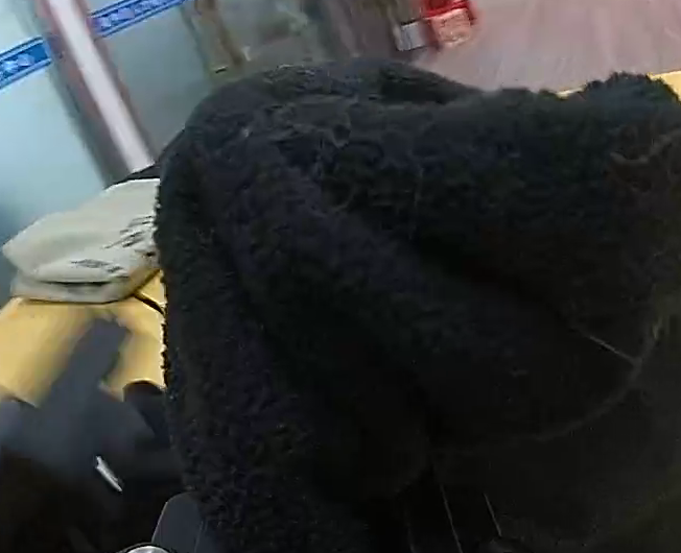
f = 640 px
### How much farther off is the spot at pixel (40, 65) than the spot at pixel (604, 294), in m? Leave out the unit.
2.411

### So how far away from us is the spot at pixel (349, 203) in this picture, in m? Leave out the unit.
0.074

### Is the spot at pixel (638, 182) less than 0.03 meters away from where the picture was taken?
No

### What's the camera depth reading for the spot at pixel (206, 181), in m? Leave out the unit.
0.079

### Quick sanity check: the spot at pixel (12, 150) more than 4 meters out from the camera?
No

